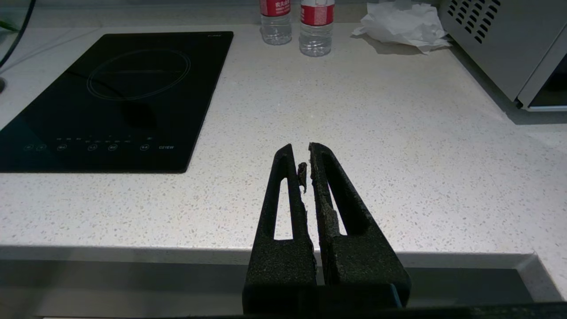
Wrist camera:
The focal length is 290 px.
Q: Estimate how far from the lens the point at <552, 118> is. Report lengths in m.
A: about 0.407 meters
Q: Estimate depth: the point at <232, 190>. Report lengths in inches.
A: about 13.2 inches
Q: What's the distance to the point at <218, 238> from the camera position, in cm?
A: about 29.3 centimeters
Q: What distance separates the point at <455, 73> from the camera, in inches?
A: about 19.5 inches
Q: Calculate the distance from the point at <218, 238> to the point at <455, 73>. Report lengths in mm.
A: about 478 millimeters
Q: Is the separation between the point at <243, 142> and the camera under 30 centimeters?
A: no
